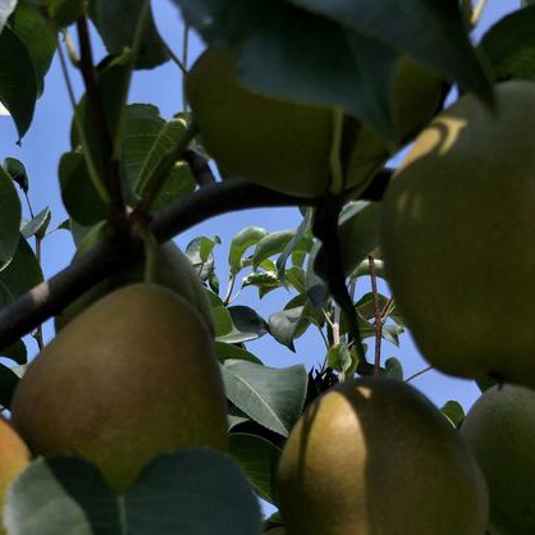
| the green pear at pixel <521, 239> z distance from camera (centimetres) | 42.1 |
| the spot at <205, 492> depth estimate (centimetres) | 41.3 |
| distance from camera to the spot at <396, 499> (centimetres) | 46.6 |
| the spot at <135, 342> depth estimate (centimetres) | 45.7 |
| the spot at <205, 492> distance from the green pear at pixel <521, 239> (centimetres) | 10.7 |
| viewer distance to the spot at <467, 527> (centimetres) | 47.7 |
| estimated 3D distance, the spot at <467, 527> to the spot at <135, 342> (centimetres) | 11.6 |
